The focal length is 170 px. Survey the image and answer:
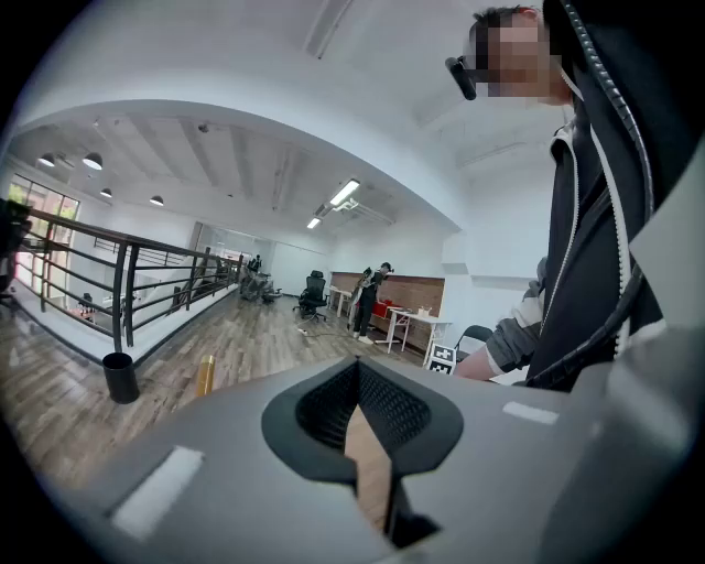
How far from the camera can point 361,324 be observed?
313.2cm

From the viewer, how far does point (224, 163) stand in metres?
3.315

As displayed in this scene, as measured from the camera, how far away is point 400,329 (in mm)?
3229

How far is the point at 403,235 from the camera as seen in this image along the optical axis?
365.6 centimetres

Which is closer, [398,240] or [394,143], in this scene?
[394,143]

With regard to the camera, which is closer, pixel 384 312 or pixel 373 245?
pixel 384 312

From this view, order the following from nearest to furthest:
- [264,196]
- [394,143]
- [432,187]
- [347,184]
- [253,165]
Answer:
[394,143] → [432,187] → [347,184] → [253,165] → [264,196]

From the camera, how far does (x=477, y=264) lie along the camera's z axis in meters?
2.065

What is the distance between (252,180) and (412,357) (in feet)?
19.975

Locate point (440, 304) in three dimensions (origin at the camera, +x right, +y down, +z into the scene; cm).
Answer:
(149.2, 50.0, 267.9)

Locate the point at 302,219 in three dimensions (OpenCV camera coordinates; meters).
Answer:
(-1.919, -2.086, 5.845)

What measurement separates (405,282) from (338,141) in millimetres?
2873

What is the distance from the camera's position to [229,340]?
1730 mm

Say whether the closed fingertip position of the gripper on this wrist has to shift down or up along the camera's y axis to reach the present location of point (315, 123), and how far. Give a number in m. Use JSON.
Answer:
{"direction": "up", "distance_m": 1.362}

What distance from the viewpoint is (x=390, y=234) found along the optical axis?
13.330 ft

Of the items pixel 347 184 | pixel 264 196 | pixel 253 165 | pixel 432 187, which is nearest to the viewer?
pixel 432 187

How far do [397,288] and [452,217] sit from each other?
6.495 ft

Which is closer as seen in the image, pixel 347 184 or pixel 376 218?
pixel 347 184

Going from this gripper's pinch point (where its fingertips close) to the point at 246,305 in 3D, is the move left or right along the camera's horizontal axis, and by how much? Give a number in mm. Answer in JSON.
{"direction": "left", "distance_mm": 2569}

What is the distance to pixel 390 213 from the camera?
162.90 inches

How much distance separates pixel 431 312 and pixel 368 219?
10.431 feet

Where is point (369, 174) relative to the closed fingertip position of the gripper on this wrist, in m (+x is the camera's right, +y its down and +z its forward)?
(0.149, -1.086, 1.425)

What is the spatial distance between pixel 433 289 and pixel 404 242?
125.6 centimetres

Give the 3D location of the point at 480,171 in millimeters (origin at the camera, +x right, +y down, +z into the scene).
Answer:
(2017, -1669, 2002)

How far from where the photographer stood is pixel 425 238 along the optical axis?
310.6 centimetres

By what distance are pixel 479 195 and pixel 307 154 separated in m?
3.265

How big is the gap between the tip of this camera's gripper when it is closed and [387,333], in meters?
3.786
